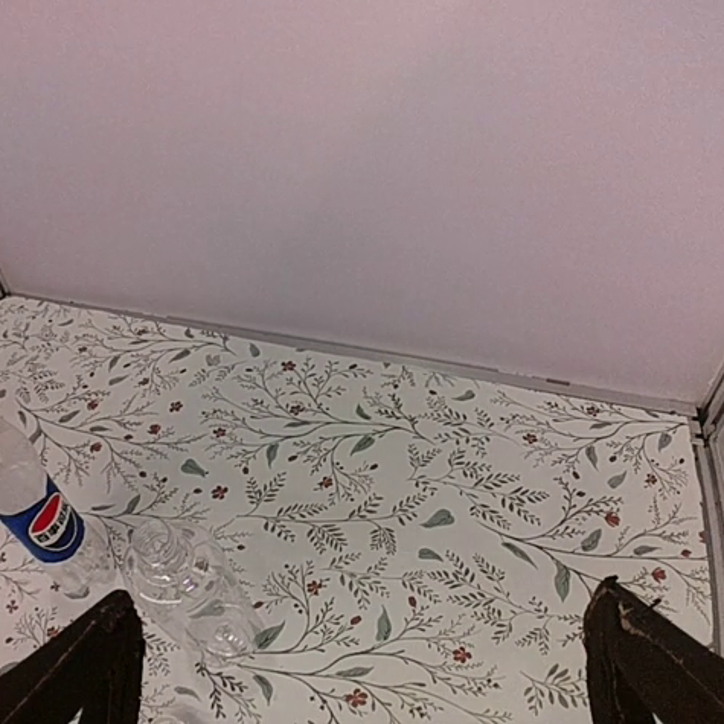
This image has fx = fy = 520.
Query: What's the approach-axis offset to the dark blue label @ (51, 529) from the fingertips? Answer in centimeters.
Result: 19.1 cm from the fingertips.
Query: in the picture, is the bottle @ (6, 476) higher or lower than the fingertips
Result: In the picture, the bottle @ (6, 476) appears higher than the fingertips.
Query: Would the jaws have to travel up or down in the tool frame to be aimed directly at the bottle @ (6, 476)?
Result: Go down.
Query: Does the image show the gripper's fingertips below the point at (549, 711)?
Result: Nope.
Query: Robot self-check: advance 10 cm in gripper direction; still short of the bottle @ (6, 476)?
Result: yep
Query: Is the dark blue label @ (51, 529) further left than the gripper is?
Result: yep
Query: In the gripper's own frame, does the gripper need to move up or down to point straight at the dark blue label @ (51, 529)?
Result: You'd move down.
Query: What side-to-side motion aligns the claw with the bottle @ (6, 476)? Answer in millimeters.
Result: That's 244 mm to the left.
